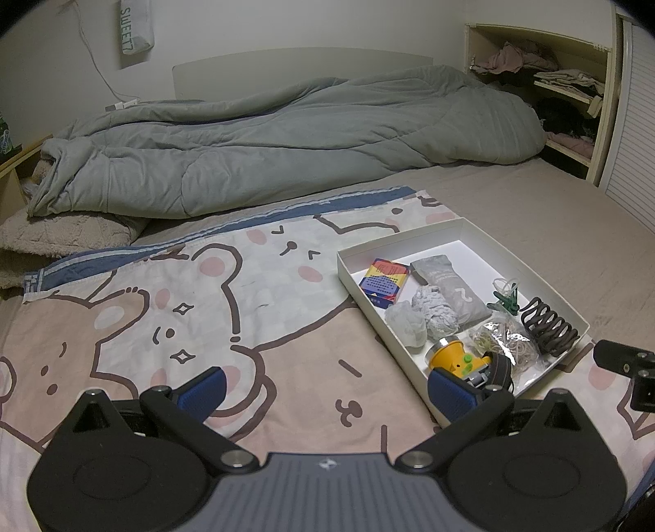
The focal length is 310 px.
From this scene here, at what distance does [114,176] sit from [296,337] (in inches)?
22.76

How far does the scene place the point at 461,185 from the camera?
0.797 metres

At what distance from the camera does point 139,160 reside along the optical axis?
1.985 feet

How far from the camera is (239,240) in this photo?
55.1 centimetres

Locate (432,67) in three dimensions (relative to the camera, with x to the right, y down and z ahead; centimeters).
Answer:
(45.6, -99.2, 97.9)

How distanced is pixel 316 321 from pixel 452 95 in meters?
1.180

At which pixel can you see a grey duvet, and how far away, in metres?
(287, 147), 0.732 metres

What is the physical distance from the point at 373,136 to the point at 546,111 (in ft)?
3.496

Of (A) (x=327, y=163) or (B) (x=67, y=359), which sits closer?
(B) (x=67, y=359)

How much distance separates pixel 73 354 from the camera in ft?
1.236

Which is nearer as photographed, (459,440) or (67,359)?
(459,440)

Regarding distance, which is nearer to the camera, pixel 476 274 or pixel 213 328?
pixel 213 328

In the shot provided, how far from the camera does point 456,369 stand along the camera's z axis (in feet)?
1.005

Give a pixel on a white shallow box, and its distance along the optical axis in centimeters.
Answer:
(528,272), 42.3 centimeters

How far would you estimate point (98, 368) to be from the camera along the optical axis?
0.366 metres

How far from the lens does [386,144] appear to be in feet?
2.594

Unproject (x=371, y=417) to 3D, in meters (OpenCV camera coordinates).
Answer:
(0.050, 0.134, 0.322)

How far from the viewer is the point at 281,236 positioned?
0.564m

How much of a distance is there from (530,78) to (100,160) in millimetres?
1655

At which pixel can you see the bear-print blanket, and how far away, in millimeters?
[164, 311], 459 millimeters
